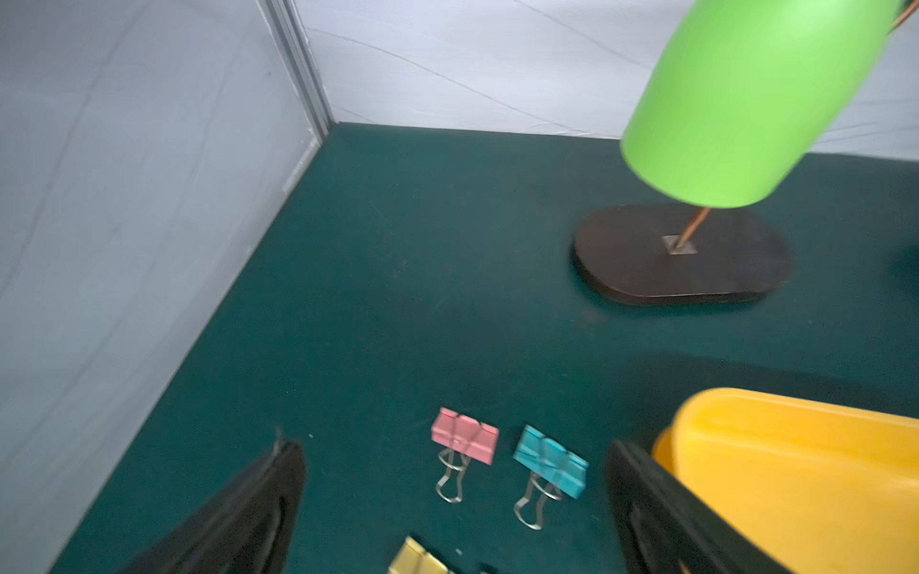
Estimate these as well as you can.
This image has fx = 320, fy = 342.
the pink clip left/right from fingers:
Right 0.2 cm.
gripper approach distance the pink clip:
12.3 cm.
